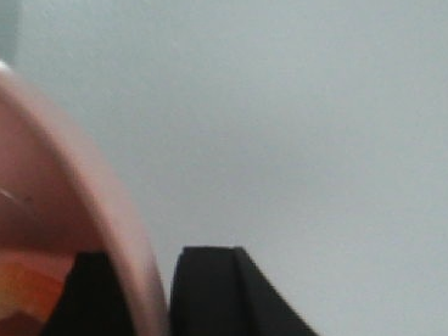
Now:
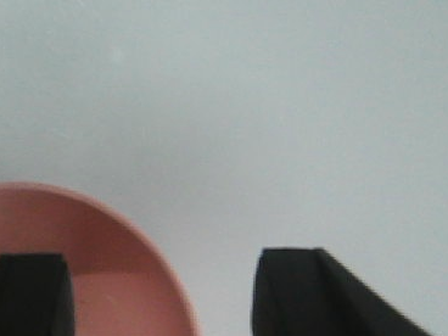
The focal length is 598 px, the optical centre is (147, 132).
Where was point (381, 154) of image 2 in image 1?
out of view
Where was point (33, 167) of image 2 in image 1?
hidden
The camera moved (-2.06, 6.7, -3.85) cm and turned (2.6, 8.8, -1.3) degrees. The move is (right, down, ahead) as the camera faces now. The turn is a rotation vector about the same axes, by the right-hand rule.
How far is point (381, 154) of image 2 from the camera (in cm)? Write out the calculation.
Same point in image 1: out of view, so can't triangulate
Estimated depth ≈ 28.5 cm
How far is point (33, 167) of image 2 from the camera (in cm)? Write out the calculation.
Same point in image 1: hidden, so can't triangulate
Estimated depth ≈ 28.1 cm
